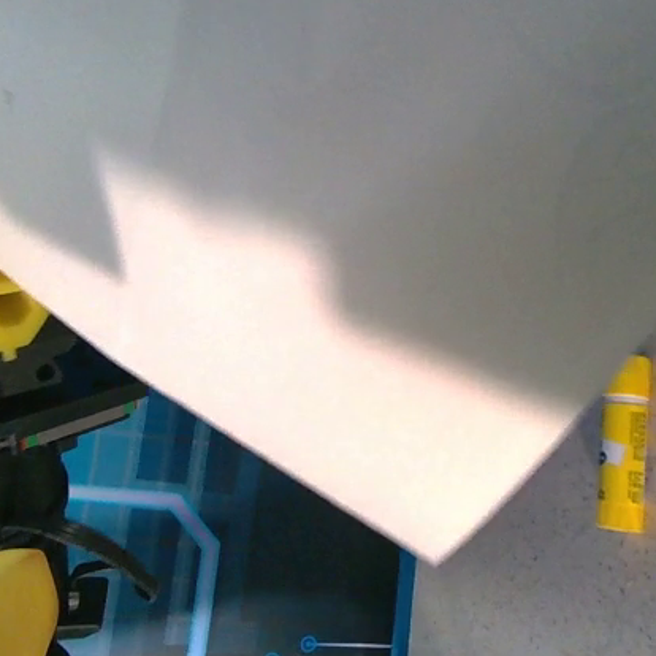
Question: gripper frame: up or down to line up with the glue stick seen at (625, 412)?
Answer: down

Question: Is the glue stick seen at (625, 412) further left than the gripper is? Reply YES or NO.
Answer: NO

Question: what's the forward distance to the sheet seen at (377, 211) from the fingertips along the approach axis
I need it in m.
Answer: 0.032

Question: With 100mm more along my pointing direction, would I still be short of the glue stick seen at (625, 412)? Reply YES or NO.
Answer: YES

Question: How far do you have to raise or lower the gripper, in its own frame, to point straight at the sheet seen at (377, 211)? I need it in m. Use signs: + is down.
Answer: -0.048

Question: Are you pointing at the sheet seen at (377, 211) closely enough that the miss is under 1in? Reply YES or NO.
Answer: NO

